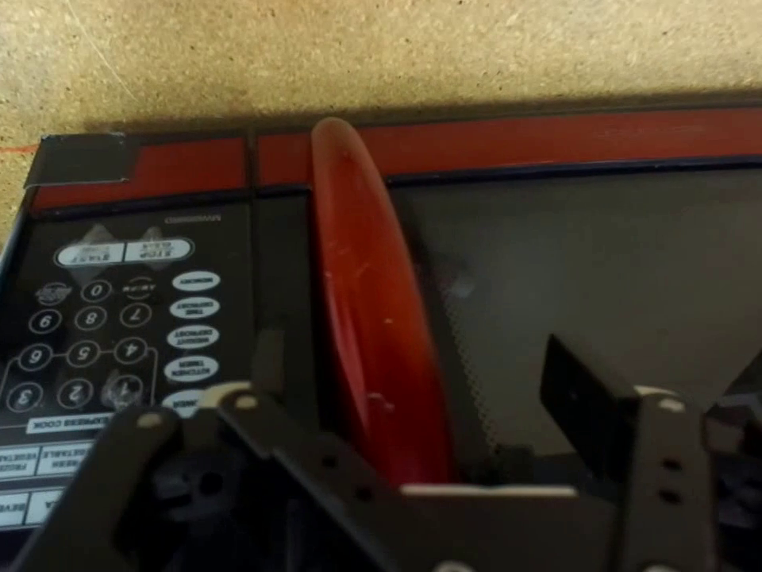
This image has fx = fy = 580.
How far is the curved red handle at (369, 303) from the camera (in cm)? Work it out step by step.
Real span ≈ 2.6 cm
Edge pixels: (326, 312), (420, 294)
Span in the image = √((420 − 326)² + (312 − 294)²) = 96 px
Depth = focal length × real span ÷ span in the image = 580 × 2.6 ÷ 96 = 15.7 cm
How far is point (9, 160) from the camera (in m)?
0.313
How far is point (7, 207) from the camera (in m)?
0.336
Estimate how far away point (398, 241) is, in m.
0.173
